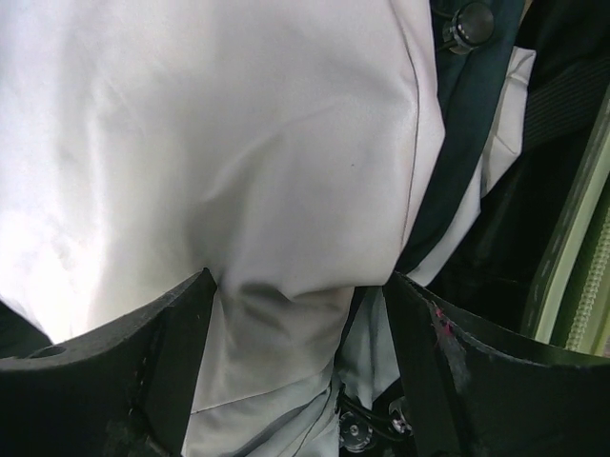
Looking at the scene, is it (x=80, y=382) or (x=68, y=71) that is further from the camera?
(x=68, y=71)

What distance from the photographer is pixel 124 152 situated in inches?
6.13

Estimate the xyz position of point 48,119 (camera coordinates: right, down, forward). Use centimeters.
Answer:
(-12.0, -5.2, 17.3)

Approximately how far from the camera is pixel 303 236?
5.10 inches

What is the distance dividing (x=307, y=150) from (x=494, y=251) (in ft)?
0.353

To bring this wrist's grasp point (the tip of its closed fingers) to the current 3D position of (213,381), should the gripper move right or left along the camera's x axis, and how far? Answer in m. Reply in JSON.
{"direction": "left", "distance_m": 0.034}

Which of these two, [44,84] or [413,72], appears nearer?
[413,72]

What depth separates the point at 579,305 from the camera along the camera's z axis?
0.108 meters

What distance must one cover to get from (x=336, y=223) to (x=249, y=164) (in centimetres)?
3.8

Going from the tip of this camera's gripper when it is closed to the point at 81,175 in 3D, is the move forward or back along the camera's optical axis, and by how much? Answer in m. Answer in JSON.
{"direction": "forward", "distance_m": 0.020}

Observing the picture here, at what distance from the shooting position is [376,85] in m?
0.118

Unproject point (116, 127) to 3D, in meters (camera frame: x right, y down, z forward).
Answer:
(-0.079, -0.043, 0.156)

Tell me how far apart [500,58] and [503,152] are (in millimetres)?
38

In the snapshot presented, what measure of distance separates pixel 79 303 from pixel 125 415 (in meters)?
0.121

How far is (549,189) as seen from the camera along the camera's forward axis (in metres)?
0.146

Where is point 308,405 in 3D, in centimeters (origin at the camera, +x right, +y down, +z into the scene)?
(0.2, 7.0, 14.7)

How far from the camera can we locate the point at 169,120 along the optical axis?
5.78 inches

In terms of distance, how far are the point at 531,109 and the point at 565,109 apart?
1.5 cm

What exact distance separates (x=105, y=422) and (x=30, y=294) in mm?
160

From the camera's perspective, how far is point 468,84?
0.146 m

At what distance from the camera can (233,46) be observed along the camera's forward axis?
0.135 metres

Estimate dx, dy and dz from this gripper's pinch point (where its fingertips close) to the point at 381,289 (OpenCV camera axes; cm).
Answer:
(3.3, 0.4, 0.1)

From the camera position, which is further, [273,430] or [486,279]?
[486,279]

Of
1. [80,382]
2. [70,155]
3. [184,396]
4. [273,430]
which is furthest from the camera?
[70,155]

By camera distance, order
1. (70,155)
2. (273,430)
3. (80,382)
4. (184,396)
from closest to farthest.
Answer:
(80,382) < (184,396) < (273,430) < (70,155)

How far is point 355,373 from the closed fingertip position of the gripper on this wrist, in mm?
47

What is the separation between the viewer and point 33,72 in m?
0.174
